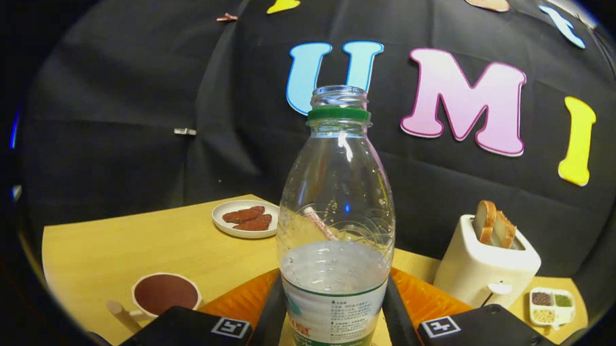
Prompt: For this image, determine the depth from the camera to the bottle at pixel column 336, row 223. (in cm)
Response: 9

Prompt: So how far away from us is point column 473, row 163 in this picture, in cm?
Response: 43

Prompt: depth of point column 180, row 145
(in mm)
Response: 956

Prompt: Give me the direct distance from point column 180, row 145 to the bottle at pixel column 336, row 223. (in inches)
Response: 43

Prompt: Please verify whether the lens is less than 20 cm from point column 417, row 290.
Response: Yes.

